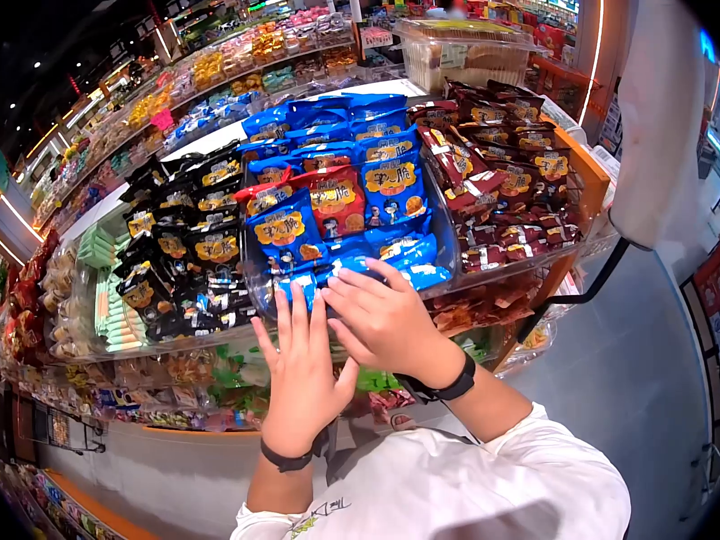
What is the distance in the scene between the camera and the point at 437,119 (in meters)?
0.34

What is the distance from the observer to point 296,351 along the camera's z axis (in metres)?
0.30

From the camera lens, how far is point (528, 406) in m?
0.31

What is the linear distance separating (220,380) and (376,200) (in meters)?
0.57

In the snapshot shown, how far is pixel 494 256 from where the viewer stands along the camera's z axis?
344 millimetres

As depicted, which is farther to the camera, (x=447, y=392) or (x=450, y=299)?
(x=450, y=299)

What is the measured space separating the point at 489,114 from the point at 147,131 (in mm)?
2925

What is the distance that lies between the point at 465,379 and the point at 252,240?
0.32 meters

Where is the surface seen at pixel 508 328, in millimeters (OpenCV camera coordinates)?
(470, 184, 766)

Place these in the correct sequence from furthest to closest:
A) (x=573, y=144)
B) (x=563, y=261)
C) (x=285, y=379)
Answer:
(x=563, y=261)
(x=573, y=144)
(x=285, y=379)

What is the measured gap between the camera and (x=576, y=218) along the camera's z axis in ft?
1.12

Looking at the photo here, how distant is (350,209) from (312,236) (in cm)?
6.0

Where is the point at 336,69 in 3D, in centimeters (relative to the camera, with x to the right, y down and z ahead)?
(-18.4, -155.4, 171.1)

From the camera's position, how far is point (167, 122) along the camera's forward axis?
5.484 feet

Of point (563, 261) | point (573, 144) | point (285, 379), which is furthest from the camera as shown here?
point (563, 261)

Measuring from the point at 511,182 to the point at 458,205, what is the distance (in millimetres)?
118

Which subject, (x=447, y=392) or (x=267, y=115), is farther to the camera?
(x=267, y=115)

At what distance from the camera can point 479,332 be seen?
795 millimetres

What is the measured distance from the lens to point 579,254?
0.43 meters

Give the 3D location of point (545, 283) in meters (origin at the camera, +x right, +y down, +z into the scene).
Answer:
(0.409, 0.028, 0.510)

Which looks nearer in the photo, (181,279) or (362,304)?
(362,304)

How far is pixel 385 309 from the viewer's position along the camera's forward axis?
0.946 feet

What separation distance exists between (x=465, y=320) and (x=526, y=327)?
0.24 meters
